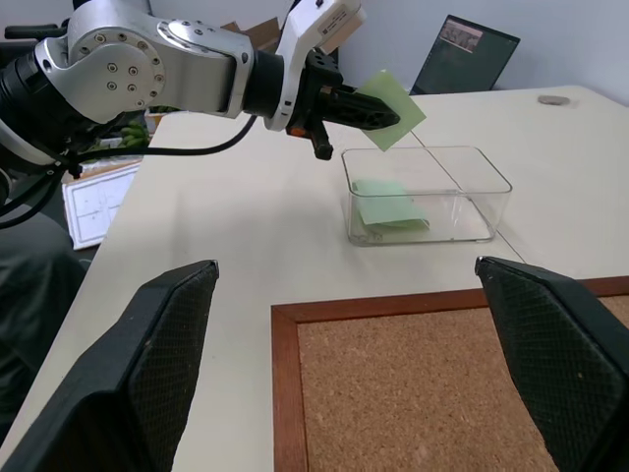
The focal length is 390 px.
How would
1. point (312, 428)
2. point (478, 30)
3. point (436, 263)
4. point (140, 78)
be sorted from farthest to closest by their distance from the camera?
point (478, 30)
point (436, 263)
point (140, 78)
point (312, 428)

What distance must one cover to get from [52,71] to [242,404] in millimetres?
234

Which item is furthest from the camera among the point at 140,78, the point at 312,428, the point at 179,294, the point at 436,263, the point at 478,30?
the point at 478,30

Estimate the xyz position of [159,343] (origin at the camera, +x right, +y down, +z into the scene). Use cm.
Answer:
(-2.6, 1.8, 6.6)

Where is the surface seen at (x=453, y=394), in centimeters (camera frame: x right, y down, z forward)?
(8.7, 9.6, 23.2)

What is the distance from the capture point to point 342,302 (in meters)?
0.296

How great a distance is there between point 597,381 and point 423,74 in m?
1.159

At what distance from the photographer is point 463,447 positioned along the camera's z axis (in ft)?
0.679

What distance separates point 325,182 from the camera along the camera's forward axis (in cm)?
46.8

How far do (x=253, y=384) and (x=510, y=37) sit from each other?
3.050ft

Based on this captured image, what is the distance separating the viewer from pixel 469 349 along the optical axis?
0.257 meters

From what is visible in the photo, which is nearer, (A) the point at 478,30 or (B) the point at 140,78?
(B) the point at 140,78

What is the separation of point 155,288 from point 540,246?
0.382 metres

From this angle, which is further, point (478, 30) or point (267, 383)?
point (478, 30)

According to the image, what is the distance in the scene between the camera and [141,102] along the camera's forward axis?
254 millimetres

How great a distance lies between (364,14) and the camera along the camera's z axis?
0.841 ft

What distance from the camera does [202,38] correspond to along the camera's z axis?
252 mm

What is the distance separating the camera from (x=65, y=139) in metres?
0.260

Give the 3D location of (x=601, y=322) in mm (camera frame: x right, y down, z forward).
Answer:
(49, 15, 64)

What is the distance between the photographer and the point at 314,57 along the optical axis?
0.281m

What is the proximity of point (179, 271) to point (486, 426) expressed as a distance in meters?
0.208

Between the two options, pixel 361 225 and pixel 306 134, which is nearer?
pixel 306 134

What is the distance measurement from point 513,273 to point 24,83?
0.284m
